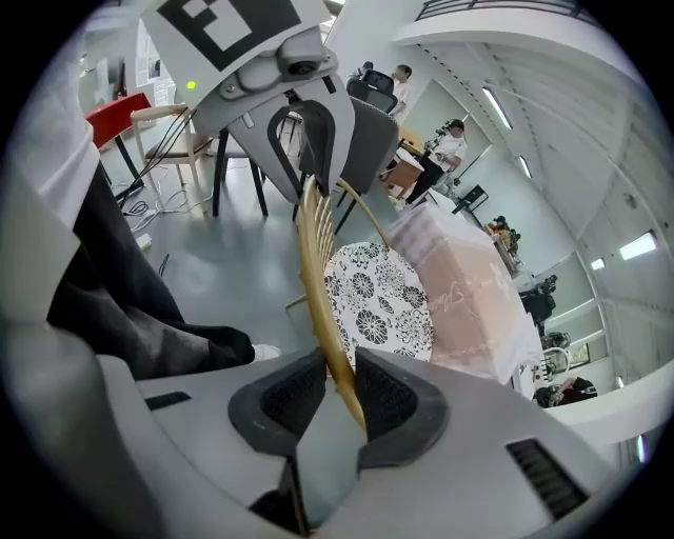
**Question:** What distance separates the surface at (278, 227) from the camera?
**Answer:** 99.3 cm

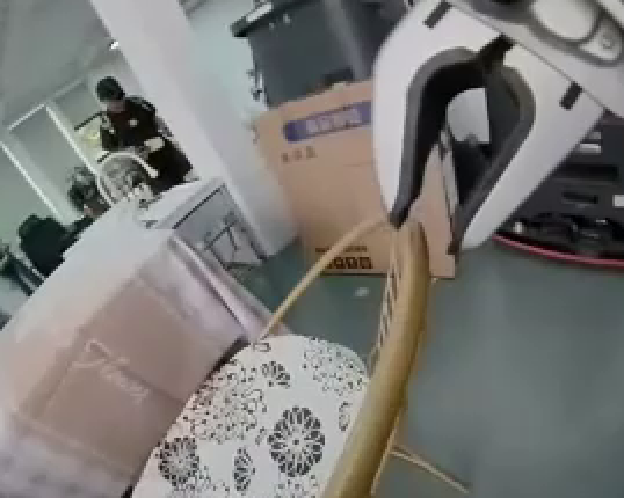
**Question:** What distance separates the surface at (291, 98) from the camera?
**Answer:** 139.8 cm

